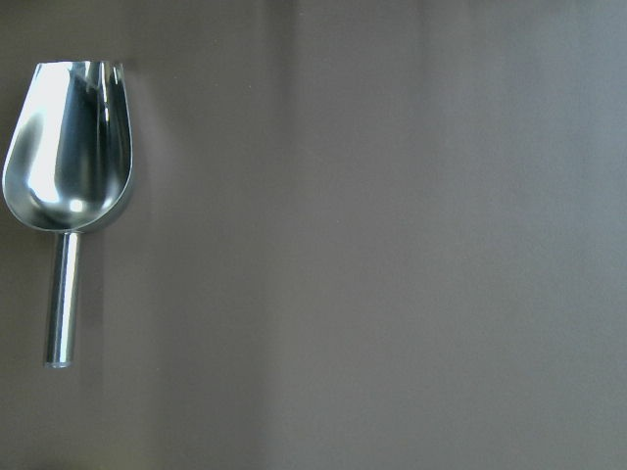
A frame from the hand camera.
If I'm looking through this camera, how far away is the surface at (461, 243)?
Maybe 355 mm.
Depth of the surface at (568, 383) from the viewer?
I'd say 349 mm.
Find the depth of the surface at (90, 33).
Maybe 370 mm.
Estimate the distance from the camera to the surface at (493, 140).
Roughly 356 mm from the viewpoint.
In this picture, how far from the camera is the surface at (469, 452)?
350 mm from the camera.
